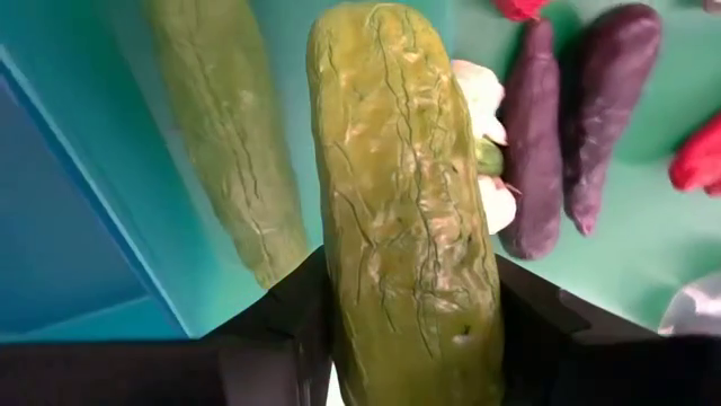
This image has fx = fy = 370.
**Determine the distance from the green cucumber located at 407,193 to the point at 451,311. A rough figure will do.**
I get 1 inch.

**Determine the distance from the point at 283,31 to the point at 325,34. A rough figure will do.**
I get 4 inches.

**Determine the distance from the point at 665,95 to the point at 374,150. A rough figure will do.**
I get 12 inches.

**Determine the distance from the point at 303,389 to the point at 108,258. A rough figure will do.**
I get 8 inches.

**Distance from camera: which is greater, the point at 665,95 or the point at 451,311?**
That's the point at 665,95.

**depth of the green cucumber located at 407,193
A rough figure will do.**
It's about 3 inches away.

